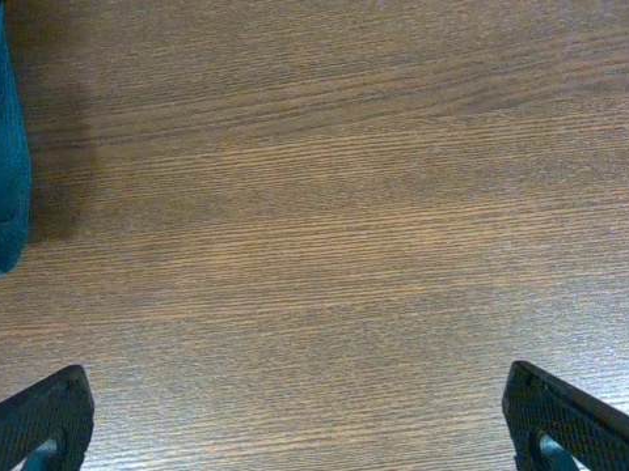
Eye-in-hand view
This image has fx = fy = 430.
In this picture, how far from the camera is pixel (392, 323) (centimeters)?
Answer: 22.7
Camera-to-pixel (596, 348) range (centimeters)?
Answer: 22.1
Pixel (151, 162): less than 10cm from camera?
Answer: no
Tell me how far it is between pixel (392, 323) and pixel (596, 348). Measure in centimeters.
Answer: 10.5
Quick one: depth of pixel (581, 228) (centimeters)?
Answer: 23.3
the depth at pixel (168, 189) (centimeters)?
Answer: 24.5
